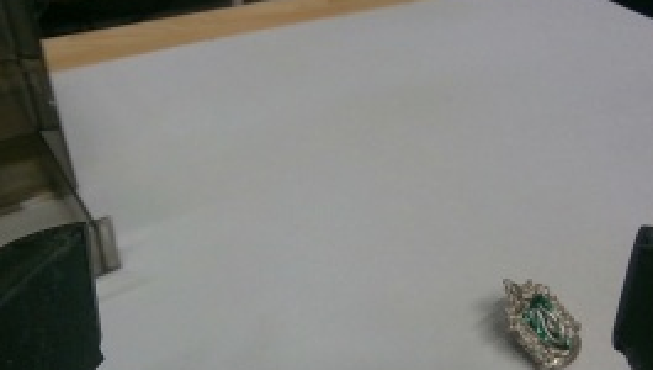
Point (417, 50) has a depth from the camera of 42.0 cm.
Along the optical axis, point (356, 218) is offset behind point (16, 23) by 5.9 cm.
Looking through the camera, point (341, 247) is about 24.6 cm away.
